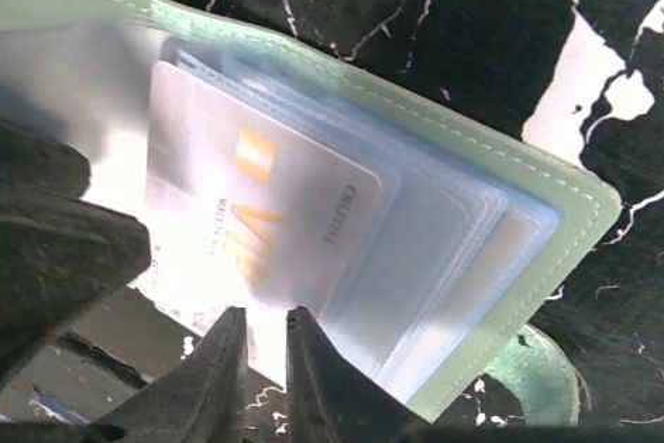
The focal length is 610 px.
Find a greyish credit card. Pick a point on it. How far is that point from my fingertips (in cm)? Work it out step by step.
Where the fingertips would meet: at (263, 317), depth ≈ 14.9 cm
Greyish credit card: at (285, 196), depth ≈ 13.5 cm
Ahead = object depth - fingertip depth = 13.5 - 14.9 = -1.4 cm
Right of the fingertips ≈ 0.5 cm
Down from the fingertips ≈ -2.8 cm
Distance = sqrt(ahead^2 + right^2 + down^2) = sqrt((-1.4)^2 + 0.5^2 + (-2.8)^2) = 3.2 cm
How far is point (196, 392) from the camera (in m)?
0.090
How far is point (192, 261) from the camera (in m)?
0.166
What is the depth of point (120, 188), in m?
0.164
